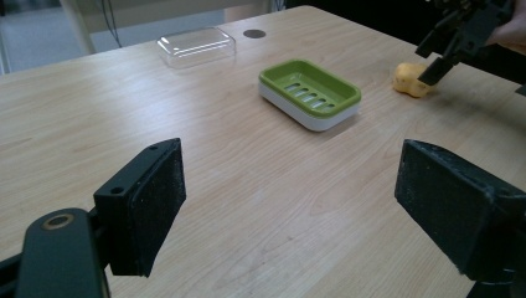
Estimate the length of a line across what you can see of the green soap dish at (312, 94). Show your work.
Real size ≈ 13.8 cm
Edges: (263, 70), (348, 116)
Size in pixels = sqrt((348 - 263)^2 + (116 - 70)^2) = 97 px
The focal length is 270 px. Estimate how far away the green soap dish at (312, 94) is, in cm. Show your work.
Distance = focal length * real size / size in pixels = 270 * 13.8 / 97 = 38.4 cm
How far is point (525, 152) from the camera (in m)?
0.336
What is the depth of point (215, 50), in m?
0.496
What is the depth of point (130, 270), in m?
0.070
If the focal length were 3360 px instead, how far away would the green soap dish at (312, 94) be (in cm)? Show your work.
Distance = focal length * real size / size in pixels = 3360 * 13.8 / 97 = 478.0 cm
